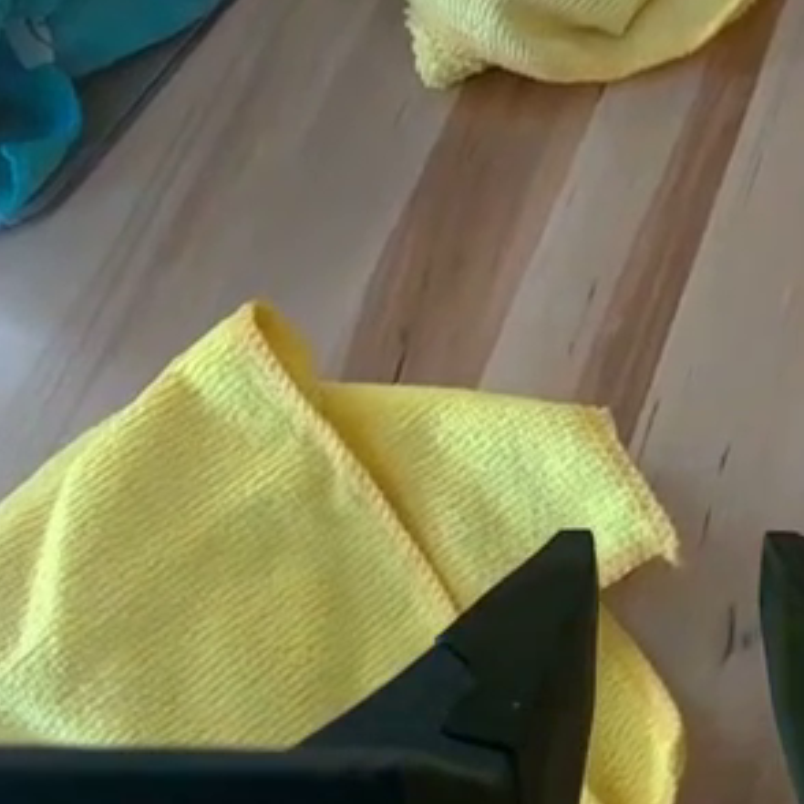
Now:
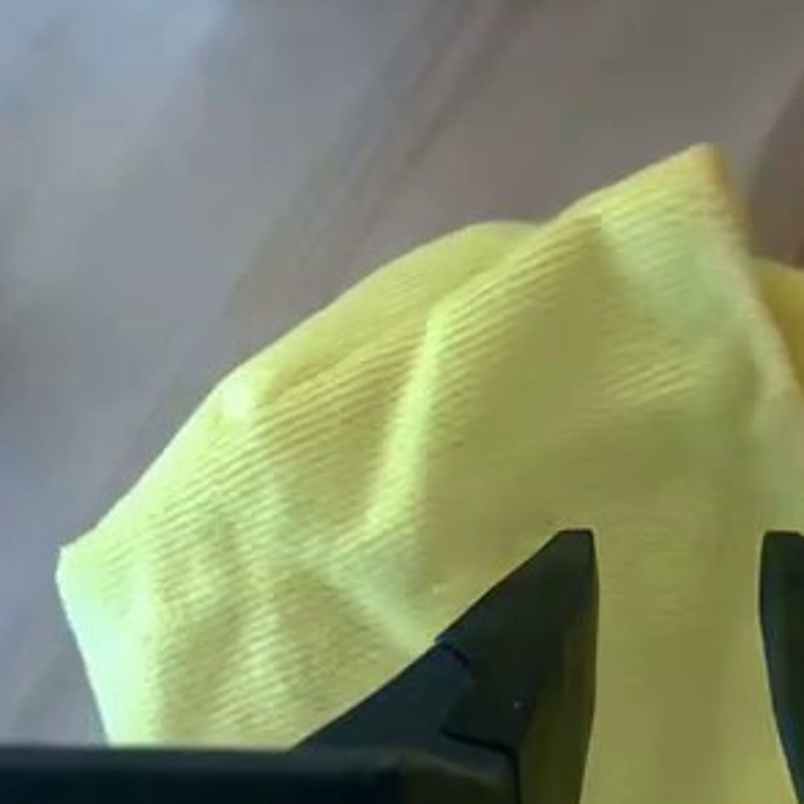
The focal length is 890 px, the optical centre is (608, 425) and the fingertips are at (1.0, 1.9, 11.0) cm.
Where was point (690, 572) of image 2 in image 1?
[307, 629]
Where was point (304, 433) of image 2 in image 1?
out of view
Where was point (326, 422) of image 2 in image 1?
out of view
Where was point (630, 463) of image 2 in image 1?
[241, 551]
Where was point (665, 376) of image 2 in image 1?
[256, 477]
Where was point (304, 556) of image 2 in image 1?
out of view
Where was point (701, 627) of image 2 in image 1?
[326, 675]
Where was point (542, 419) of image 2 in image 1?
[160, 531]
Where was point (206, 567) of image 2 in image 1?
out of view
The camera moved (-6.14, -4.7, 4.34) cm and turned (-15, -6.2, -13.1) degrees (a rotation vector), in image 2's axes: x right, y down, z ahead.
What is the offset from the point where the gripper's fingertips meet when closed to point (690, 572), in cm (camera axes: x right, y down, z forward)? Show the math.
Same point in image 1: (307, 629)
Lens distortion: small
With the camera's turn undone = (307, 629) rotated by (15, 6.2, 13.1) degrees = (404, 333)
Shift in x = 404 − 690 = -286 px
Pixels from centre = 404 − 608 = -204 px
Depth = (focal length × move right − pixels from centre × move ahead) / shift = (890 × (-6.14) − (-204) × 4.34) / (-286) = (-5464.6 − (-885.36)) / (-286) = -4579.24 / (-286) = 16.0 cm
Right of the camera = (x − centre x) × depth / focal length = (690 − 608) × 16.0 / 890 = 1.5 cm
Down from the camera = (y − centre y) × depth / focal length = (572 − 425) × 16.0 / 890 = 2.6 cm
Offset = (right, down, depth) − fingertips = (1.5, 2.6, 16.0) − (1.0, 1.9, 11.0) = (0.5, 0.7, 5.0) cm
Would closing now pinch that exact spot? no
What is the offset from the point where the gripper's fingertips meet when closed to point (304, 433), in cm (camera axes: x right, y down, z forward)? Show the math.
Same point in image 1: out of view, so can't triangulate
Estimated depth ≈ 15.5 cm
Right of the camera = (x − centre x) × depth / focal length = (304 − 608) × 15.5 / 890 = -5.3 cm
Down from the camera = (y − centre y) × depth / focal length = (433 − 425) × 15.5 / 890 = 0.1 cm
Offset = (right, down, depth) − fingertips = (-5.3, 0.1, 15.5) − (1.0, 1.9, 11.0) = (-6.3, -1.8, 4.5) cm
Would closing now pinch that exact spot? no
